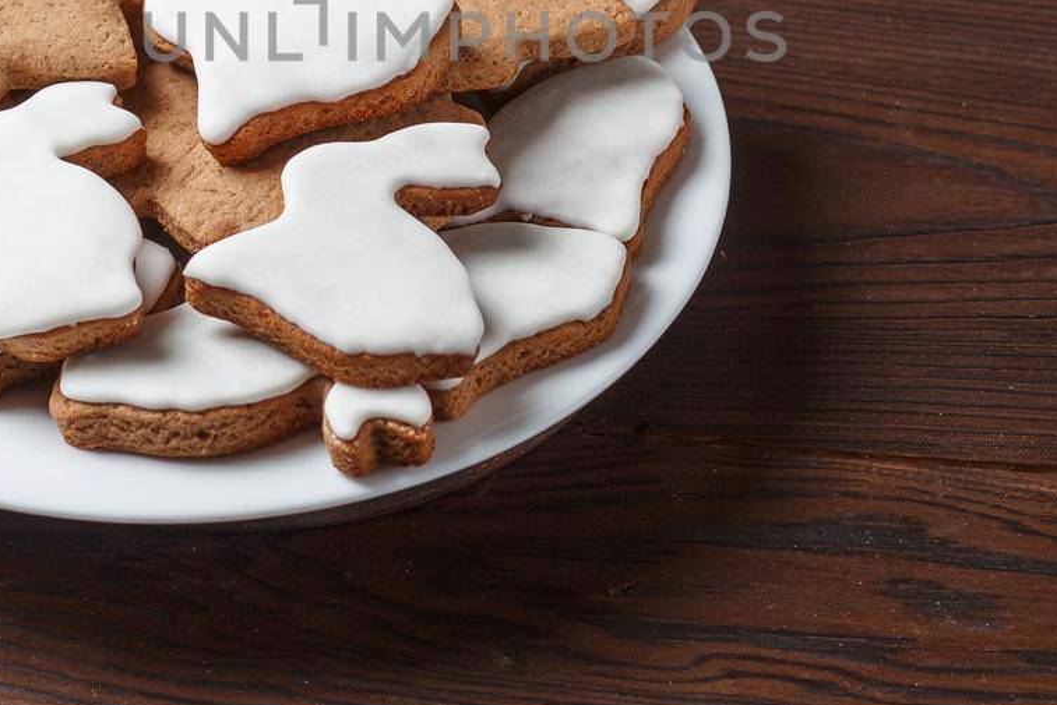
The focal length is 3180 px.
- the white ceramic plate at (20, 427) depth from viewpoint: 65.4 cm
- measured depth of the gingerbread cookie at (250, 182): 67.3 cm
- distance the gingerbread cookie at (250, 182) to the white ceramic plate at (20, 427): 7.0 cm
